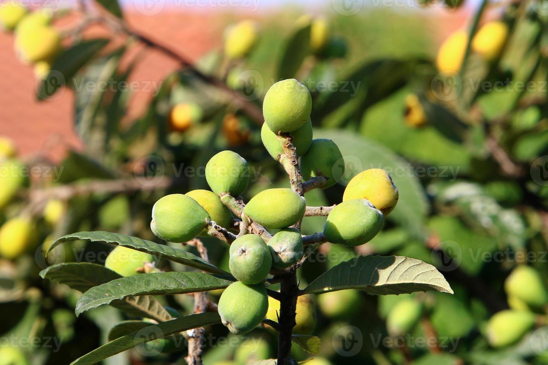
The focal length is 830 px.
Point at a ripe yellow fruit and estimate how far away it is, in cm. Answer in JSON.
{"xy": [373, 189], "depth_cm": 54.4}
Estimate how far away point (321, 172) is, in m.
0.563
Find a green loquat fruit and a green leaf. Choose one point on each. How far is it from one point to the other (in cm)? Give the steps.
Green loquat fruit: at (276, 208), depth ≈ 50.7 cm
Green leaf: at (142, 247), depth ≈ 50.8 cm
Gap in the image plane ≈ 8.5 cm
Depth gap = 50.8 - 50.7 = 0.1 cm
Distance = sqrt(gap in the image plane^2 + depth gap^2) = sqrt(8.5^2 + 0.1^2) = 8.5 cm
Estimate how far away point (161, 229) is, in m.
0.534
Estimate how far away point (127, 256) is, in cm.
61.6
